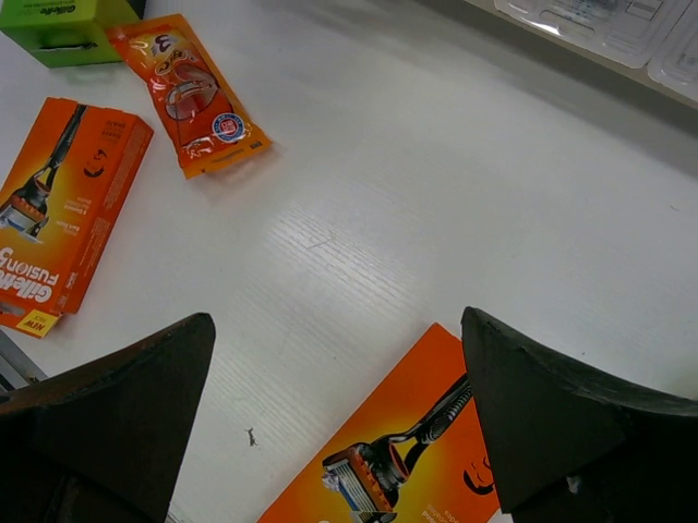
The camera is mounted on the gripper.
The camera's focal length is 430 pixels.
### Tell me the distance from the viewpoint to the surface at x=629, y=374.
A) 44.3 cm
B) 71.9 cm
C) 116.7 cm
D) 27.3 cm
D

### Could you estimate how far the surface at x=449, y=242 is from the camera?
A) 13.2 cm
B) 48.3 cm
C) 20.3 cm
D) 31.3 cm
D

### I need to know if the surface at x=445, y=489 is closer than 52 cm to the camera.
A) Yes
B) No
A

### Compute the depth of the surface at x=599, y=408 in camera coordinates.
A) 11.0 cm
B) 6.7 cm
B

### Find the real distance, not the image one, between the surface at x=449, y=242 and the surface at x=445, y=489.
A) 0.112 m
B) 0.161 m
B

